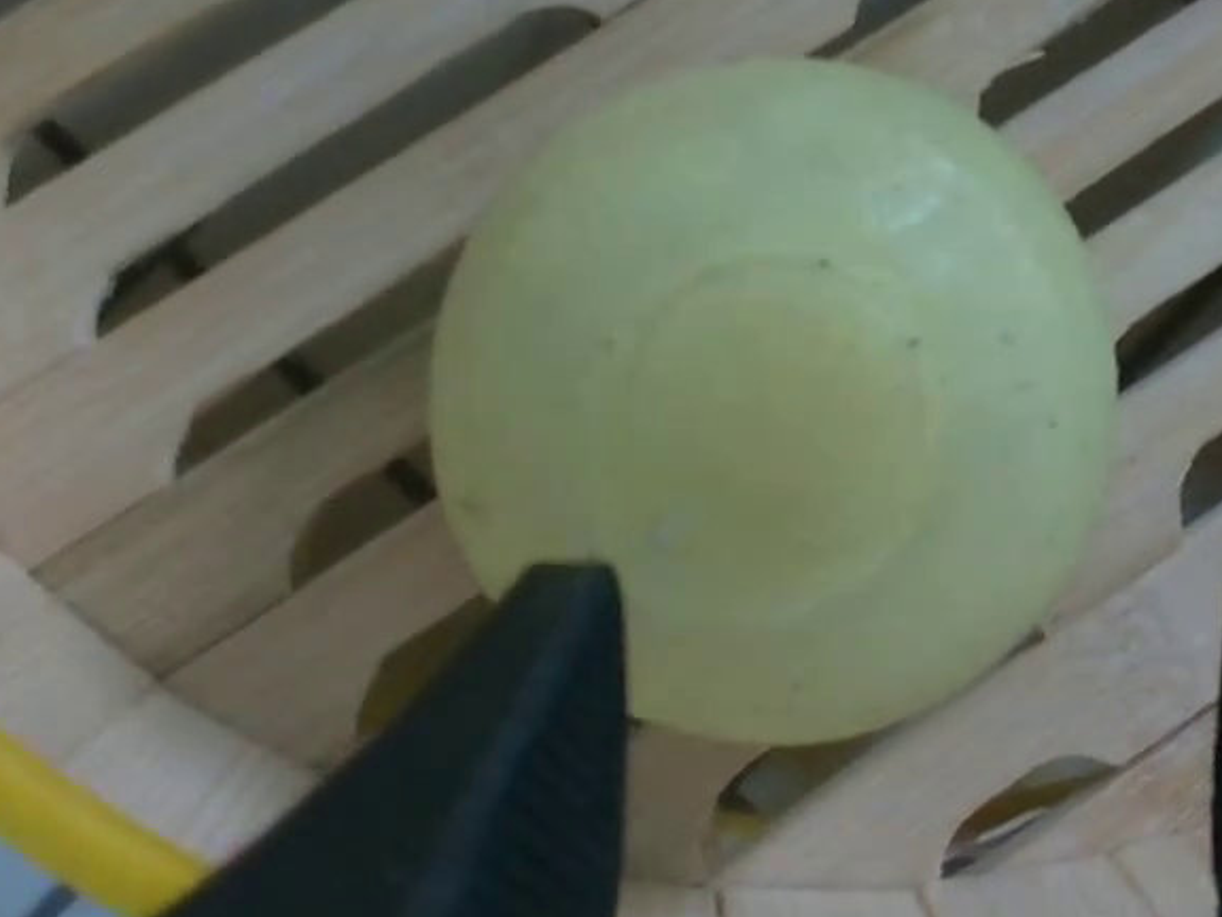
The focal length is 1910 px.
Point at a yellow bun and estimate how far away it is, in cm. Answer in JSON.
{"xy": [777, 336], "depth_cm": 14.4}
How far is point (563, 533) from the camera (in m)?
0.144
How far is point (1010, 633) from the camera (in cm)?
15.5
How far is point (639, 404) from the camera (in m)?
0.143
